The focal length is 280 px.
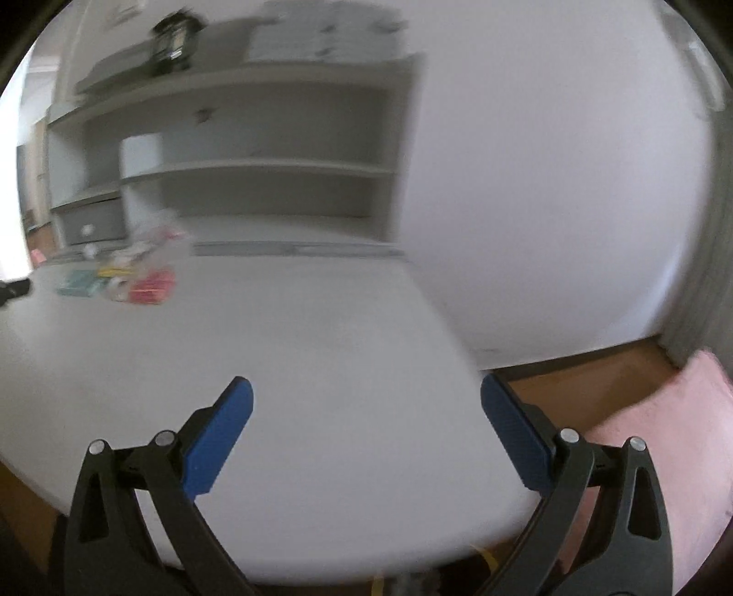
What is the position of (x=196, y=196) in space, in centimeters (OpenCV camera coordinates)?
(-35.7, -22.1, 48.1)

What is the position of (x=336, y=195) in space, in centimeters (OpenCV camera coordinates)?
(-6.0, -21.6, 54.2)

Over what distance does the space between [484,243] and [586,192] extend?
392mm

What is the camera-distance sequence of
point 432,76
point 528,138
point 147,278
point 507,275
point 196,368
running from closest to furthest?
point 196,368 → point 147,278 → point 432,76 → point 528,138 → point 507,275

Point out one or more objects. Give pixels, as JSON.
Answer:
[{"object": "pink cushion", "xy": [664, 459]}]

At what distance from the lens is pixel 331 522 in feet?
0.446

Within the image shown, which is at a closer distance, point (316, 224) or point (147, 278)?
point (147, 278)

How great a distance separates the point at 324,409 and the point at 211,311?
177mm

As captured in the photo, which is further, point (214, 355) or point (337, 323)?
point (337, 323)

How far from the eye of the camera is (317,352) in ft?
0.856

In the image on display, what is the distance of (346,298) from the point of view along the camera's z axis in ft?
1.118

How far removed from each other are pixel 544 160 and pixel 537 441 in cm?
71.8

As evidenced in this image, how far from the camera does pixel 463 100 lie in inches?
17.28

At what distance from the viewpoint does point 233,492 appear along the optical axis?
0.139 meters

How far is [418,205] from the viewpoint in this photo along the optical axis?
0.569 m

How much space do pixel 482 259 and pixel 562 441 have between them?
0.673 metres

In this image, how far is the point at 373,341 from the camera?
28.4cm

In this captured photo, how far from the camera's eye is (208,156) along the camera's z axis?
0.437 metres
